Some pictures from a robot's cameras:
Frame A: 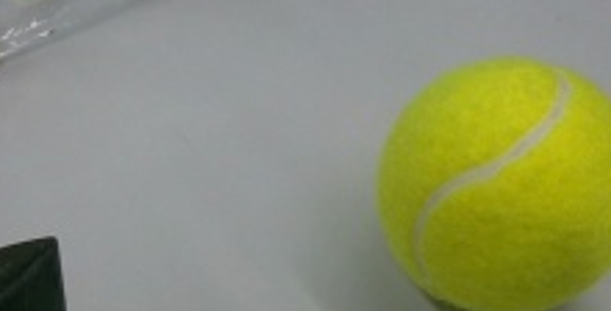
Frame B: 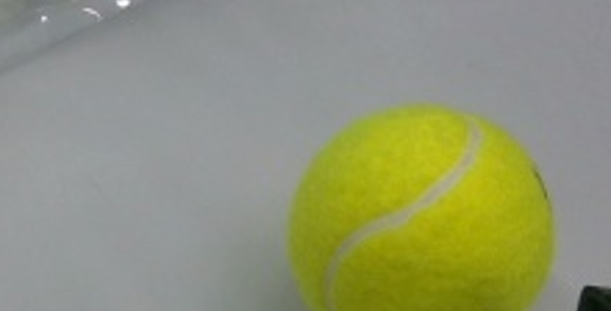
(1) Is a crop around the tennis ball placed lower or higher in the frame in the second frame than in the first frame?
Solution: lower
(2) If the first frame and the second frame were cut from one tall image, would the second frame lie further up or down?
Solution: up
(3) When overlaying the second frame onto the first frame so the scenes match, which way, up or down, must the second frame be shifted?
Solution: up
